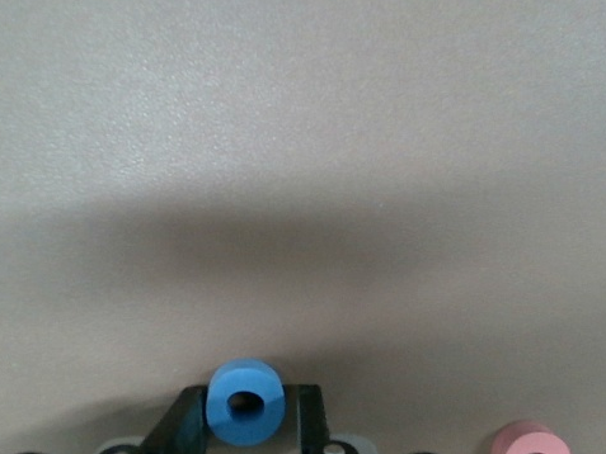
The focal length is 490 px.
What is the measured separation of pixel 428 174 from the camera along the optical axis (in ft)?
0.51

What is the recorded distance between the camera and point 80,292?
0.470ft

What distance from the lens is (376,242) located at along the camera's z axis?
0.512ft

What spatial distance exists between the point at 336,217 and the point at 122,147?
67 millimetres

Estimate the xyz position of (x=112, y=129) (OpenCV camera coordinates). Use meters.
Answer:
(-0.055, -0.028, 0.140)

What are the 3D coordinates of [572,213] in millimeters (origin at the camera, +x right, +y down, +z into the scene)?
(88, -4, 165)

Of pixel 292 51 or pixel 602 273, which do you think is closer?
pixel 292 51

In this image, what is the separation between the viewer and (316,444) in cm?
12.2

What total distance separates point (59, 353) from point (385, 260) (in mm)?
104

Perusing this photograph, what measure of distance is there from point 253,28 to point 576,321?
14.2 cm

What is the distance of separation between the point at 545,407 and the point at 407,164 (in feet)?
0.32

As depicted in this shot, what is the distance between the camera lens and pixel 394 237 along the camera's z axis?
15.7cm

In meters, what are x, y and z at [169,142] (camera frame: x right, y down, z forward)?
(-0.039, -0.025, 0.143)

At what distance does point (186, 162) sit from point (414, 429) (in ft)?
0.37

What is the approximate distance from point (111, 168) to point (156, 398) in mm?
72

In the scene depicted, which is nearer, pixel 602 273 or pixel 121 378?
pixel 121 378

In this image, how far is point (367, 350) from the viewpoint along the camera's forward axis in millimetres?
159

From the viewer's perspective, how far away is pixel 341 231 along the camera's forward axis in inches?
6.06

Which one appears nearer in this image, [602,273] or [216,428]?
[216,428]

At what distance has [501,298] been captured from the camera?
0.17 m

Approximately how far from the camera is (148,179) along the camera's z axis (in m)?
0.14
